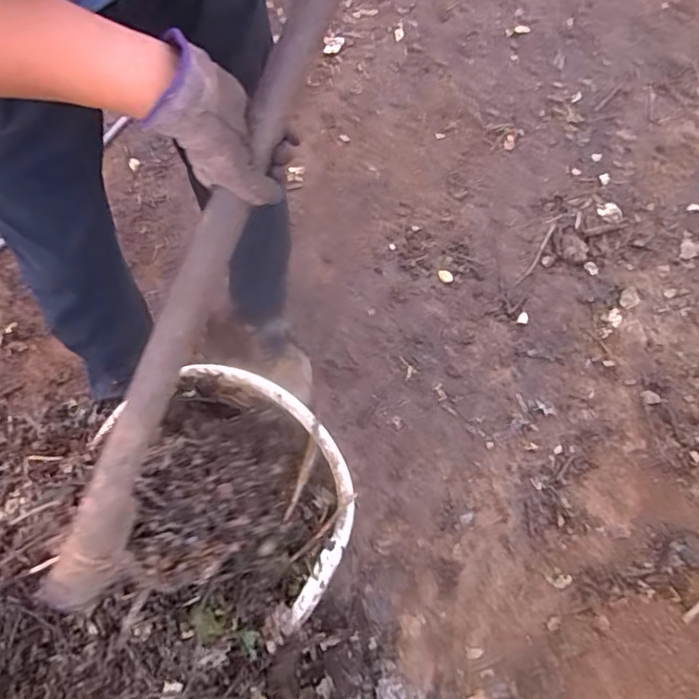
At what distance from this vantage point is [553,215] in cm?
116.2

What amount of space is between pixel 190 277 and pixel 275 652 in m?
0.529

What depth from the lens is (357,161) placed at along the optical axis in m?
1.246

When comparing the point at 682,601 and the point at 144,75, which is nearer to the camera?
the point at 144,75

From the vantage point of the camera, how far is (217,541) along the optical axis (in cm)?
67.7

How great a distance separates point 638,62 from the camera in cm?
128.5

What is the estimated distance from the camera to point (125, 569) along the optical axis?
625 millimetres

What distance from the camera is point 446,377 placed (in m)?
1.057

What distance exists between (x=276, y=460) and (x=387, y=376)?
1.073 feet

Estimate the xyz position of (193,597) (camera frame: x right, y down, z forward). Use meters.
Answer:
(-0.196, 0.307, 0.707)

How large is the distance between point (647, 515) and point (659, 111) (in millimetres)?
859

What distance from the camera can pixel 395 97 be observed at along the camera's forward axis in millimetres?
1315

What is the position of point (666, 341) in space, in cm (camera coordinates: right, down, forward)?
(57.7, -1.5, 105.2)

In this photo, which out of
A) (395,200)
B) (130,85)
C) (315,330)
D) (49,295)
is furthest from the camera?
(395,200)

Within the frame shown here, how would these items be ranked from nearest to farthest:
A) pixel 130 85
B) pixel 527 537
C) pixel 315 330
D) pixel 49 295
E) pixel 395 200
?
pixel 130 85
pixel 49 295
pixel 527 537
pixel 315 330
pixel 395 200

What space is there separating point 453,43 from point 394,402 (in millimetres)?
886

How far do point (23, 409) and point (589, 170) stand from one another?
1205 millimetres

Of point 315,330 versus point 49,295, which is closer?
point 49,295

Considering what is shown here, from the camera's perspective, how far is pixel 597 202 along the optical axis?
115.6cm

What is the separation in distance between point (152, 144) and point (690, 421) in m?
1.203

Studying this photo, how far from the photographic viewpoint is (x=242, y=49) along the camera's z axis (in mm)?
559

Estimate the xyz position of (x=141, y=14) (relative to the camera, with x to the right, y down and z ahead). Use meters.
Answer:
(-0.182, -0.292, 0.486)

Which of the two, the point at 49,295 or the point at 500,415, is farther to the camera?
the point at 500,415
